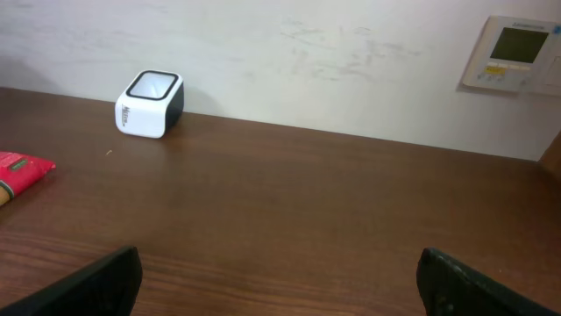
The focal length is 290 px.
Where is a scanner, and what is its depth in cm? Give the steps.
Pixel: (150, 104)
Edges: (115, 104), (183, 104)
Size in the image = 183 - 115 = 68 px
Physical size: about 12.3 cm
Distance from the camera = focal length * physical size / size in the image = 290 * 12.3 / 68 = 52.5 cm
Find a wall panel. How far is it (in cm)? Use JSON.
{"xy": [517, 53], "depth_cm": 53.4}
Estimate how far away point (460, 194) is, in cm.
47.8
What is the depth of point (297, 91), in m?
0.598
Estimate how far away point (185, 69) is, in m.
0.588
